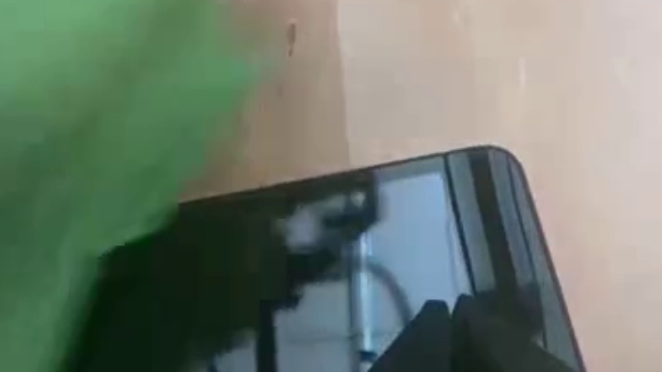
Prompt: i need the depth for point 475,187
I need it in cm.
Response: ~11.0 cm.

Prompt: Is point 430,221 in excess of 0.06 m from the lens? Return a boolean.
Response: True

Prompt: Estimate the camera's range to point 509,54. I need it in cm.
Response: ~12.3 cm.

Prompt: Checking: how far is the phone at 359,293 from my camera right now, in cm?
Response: ~10.5 cm.

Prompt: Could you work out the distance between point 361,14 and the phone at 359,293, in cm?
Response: ~6.7 cm.

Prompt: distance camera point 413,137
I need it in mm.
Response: ~118 mm.

